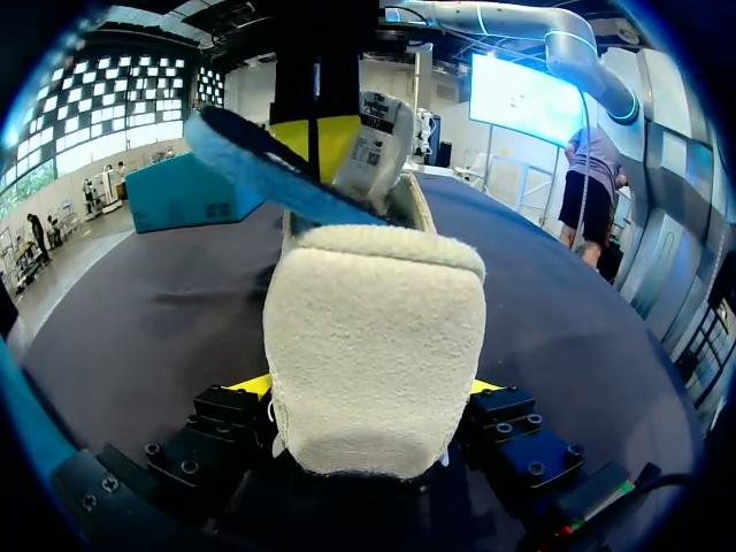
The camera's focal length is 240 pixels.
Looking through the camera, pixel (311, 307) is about 5.0 centimeters away.
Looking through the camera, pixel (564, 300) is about 22.5 centimeters away.
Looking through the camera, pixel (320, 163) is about 10.7 centimeters away.
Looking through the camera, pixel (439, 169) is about 319.9 centimeters away.
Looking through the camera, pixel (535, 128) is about 130.3 centimeters away.
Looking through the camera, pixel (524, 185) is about 257.3 centimeters away.
